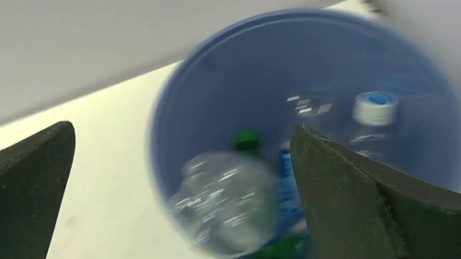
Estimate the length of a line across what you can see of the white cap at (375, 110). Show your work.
Actual size ≈ 3.3 cm
Opposite edges: (375, 91), (375, 125)
Size in the image = 125 - 91 = 34 px
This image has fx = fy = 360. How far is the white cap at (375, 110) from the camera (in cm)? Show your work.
Distance = focal length × actual size / size in the image = 360 × 3.3 / 34 = 34.9 cm
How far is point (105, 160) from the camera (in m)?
0.643
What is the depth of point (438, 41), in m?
0.558
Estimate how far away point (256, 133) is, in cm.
46.4
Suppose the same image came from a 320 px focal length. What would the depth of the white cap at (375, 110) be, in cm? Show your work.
Distance = focal length × actual size / size in the image = 320 × 3.3 / 34 = 31.1 cm
